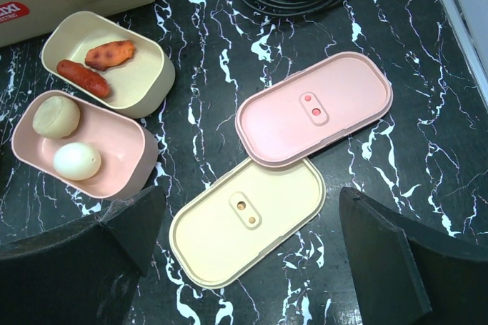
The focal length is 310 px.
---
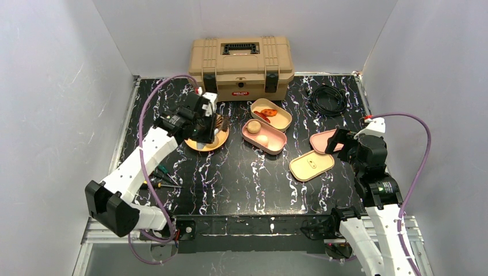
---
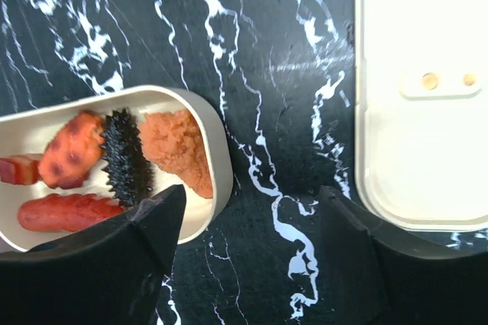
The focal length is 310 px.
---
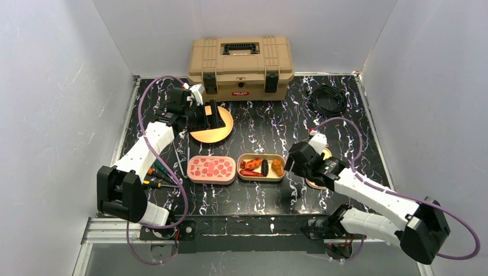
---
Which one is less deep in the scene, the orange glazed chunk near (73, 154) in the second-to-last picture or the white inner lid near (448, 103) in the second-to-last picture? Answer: the white inner lid
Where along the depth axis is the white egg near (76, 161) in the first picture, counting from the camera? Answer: about 367 millimetres
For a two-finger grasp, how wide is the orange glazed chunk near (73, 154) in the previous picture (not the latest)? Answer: about 36 millimetres
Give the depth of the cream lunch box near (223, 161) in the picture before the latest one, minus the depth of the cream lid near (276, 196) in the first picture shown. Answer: -151 millimetres
